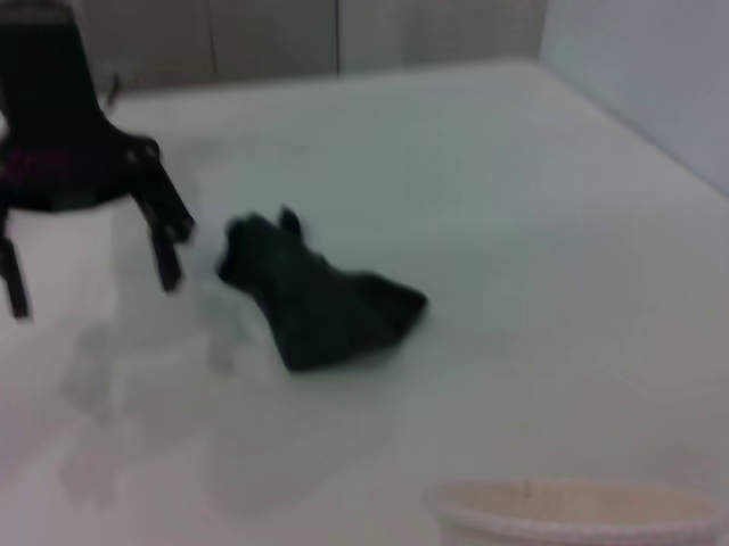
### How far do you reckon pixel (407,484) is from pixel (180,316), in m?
0.174

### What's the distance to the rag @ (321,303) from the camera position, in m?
0.377

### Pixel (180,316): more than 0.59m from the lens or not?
no

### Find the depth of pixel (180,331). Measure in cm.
40.8

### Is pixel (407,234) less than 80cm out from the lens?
yes

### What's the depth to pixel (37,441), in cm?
34.4

